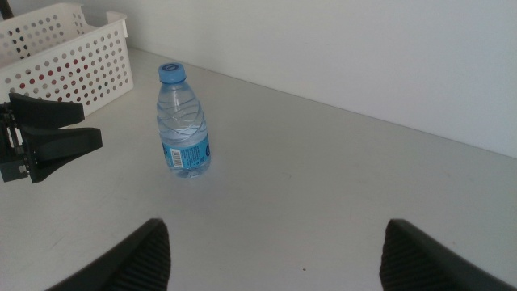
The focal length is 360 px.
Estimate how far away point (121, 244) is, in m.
0.097
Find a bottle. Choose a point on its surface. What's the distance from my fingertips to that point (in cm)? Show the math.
Where the fingertips would meet: pixel (275, 245), depth ~ 11.9 cm
Bottle: pixel (180, 117), depth ~ 47.9 cm
Ahead = object depth - fingertip depth = 47.9 - 11.9 = 36.0 cm
Right of the fingertips ~ -10.3 cm
Down from the fingertips ~ -7.1 cm
Distance = sqrt(ahead**2 + right**2 + down**2) = sqrt(36.0**2 + (-10.3)**2 + (-7.1)**2) = 38.1 cm
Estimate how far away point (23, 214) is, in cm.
48.8
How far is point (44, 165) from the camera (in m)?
0.353
